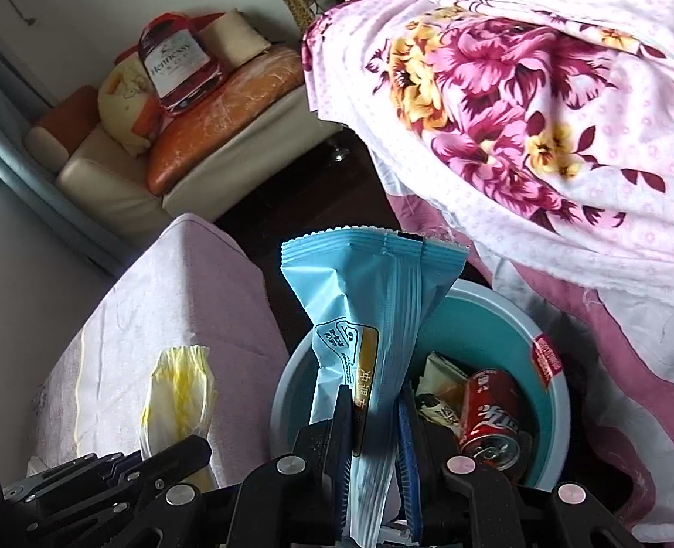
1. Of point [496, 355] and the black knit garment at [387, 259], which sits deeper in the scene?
not in the image
